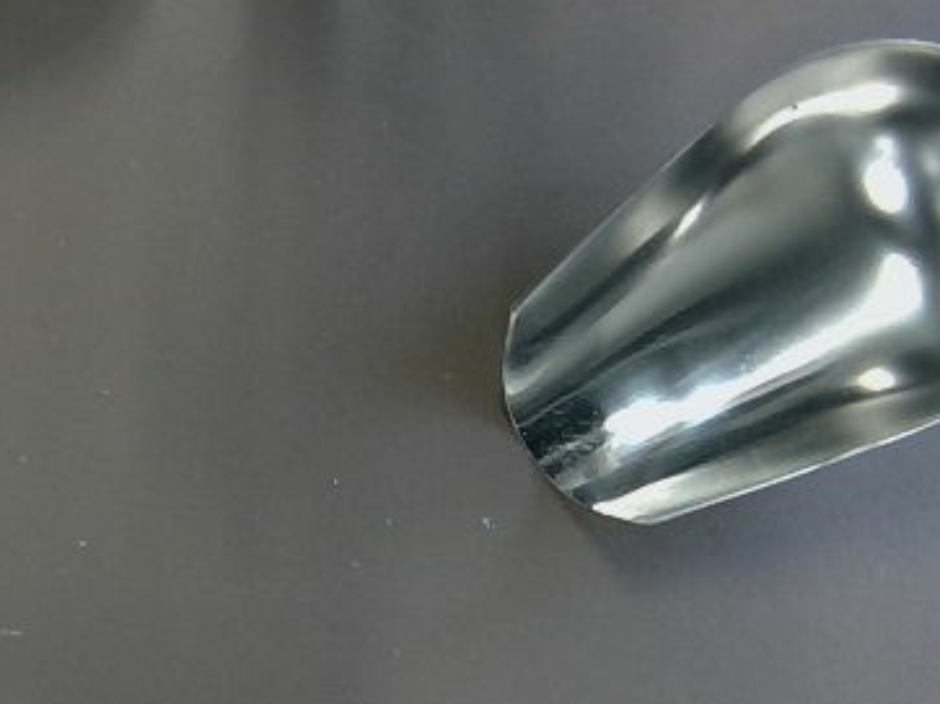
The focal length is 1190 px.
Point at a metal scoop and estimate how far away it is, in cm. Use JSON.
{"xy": [801, 286], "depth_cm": 31.4}
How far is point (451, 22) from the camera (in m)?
0.356
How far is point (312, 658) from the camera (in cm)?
33.5
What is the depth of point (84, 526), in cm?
34.4
